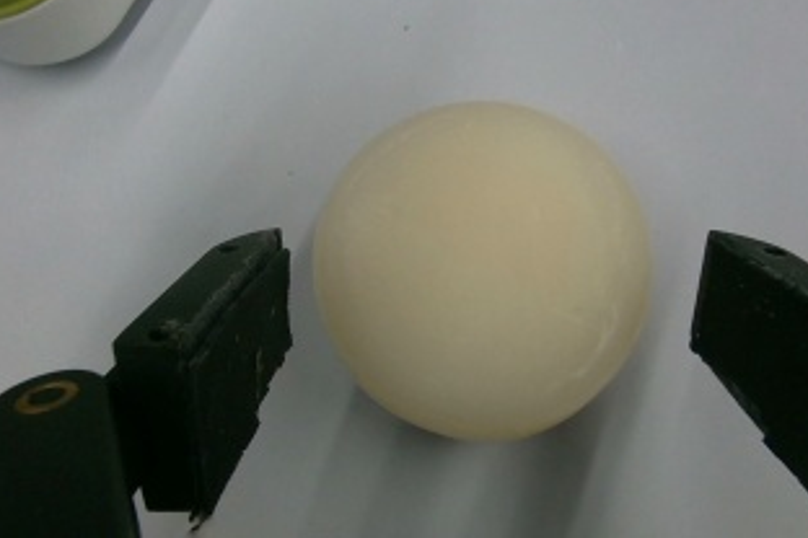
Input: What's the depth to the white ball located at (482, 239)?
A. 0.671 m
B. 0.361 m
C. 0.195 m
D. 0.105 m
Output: D. 0.105 m
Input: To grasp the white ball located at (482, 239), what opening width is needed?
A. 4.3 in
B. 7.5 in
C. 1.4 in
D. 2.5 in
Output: D. 2.5 in
